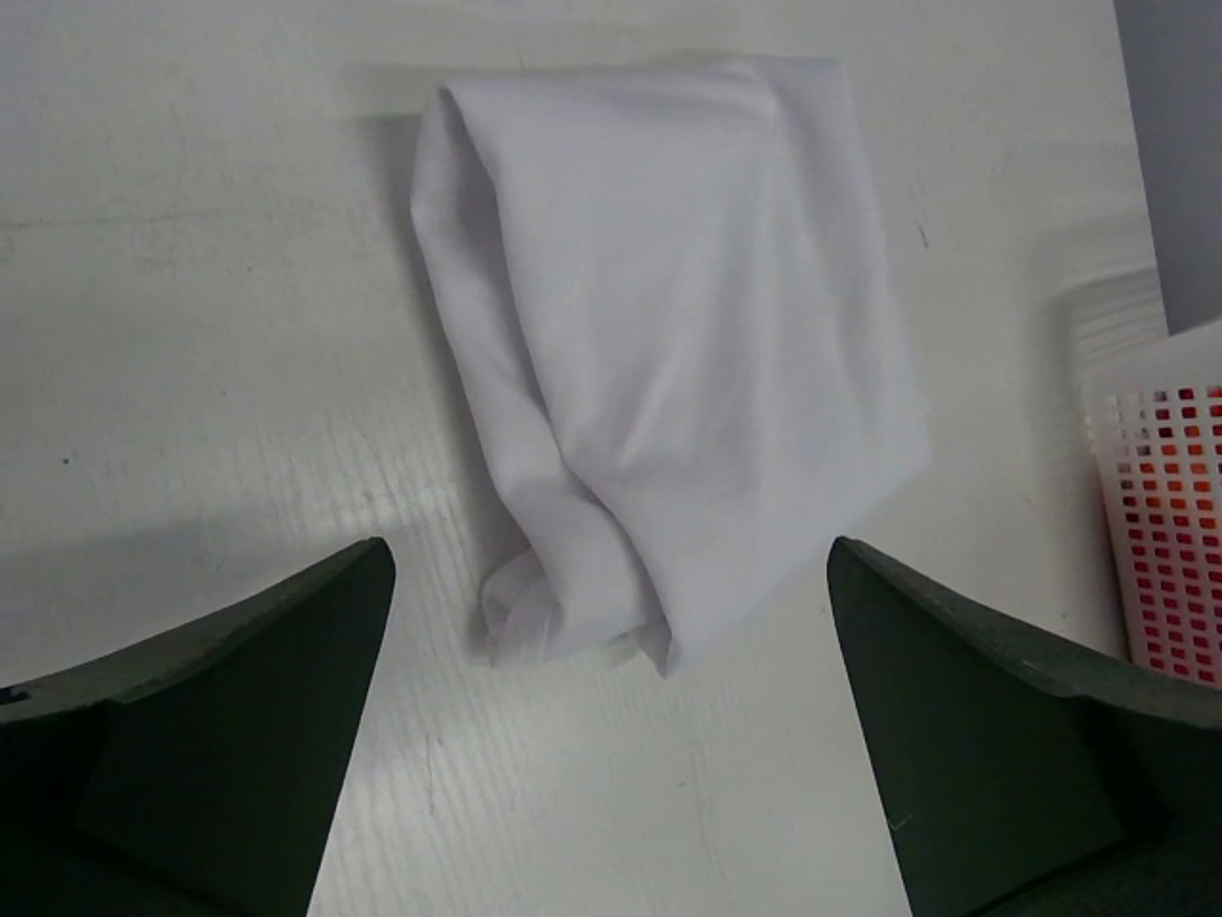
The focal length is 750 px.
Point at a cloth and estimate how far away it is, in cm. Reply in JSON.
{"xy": [652, 243], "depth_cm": 23.4}
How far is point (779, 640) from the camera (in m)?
0.306
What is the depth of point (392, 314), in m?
0.226
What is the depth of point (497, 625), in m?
0.235
